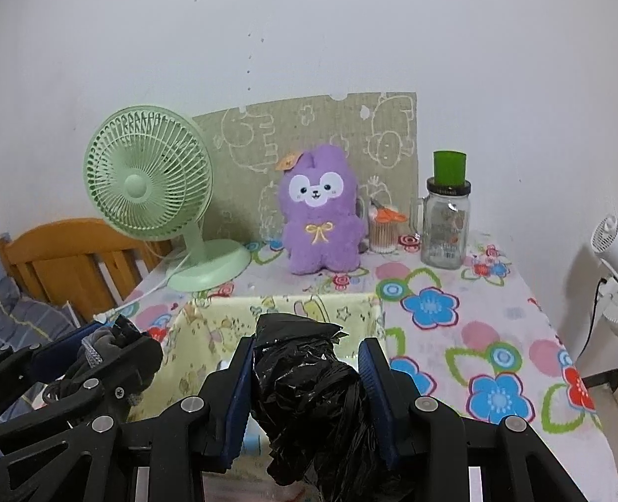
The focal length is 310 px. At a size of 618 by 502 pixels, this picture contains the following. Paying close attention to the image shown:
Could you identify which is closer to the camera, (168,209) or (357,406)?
(357,406)

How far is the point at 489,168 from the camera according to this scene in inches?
20.11

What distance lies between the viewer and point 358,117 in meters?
0.511

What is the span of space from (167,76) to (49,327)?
0.827 meters

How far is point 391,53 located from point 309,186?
0.289 meters

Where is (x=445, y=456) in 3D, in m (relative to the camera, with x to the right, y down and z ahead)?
(0.030, 0.044, 0.050)

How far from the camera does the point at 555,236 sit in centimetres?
54.0

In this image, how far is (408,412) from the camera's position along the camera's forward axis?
0.069 m

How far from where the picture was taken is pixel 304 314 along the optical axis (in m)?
0.290

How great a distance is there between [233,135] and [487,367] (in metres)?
0.566

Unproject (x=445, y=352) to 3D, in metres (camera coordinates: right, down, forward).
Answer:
(0.160, 0.117, 0.318)

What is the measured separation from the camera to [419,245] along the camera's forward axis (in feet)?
1.799

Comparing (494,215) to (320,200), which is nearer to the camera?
(320,200)

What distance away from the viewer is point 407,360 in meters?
0.317

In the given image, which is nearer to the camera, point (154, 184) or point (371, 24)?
point (154, 184)

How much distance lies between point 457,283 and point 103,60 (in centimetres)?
85.7

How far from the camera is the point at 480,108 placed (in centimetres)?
46.2

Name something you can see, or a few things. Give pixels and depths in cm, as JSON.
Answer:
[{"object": "black plastic bag", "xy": [311, 405], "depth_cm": 9.5}]
